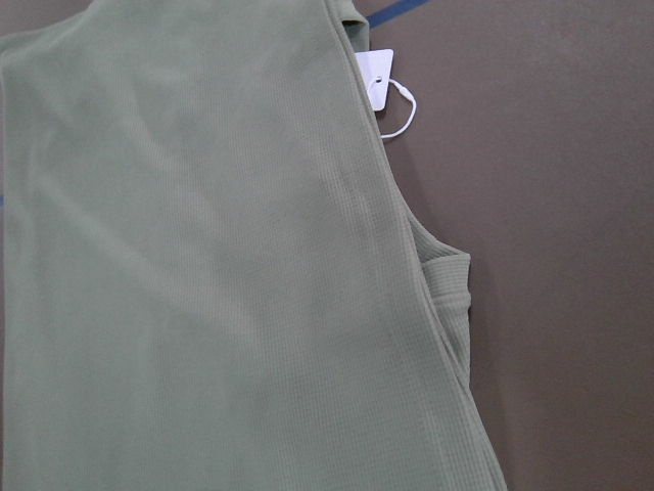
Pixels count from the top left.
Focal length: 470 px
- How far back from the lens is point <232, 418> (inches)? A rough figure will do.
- about 11 inches
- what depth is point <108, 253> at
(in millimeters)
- about 341 millimeters
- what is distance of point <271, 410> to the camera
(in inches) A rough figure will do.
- about 10 inches
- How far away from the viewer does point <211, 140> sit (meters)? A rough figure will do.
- about 0.33 meters
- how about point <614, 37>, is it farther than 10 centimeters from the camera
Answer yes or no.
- yes
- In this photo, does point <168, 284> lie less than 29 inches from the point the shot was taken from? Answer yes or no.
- yes
